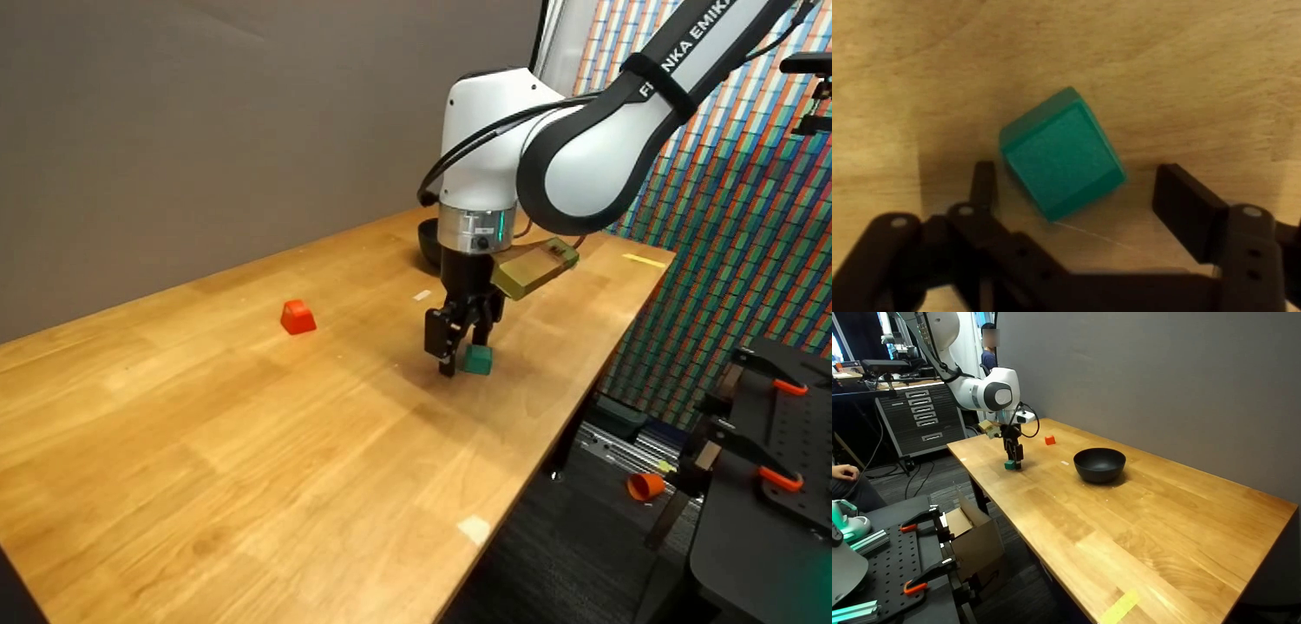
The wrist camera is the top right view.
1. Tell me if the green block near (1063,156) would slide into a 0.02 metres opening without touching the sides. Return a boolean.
false
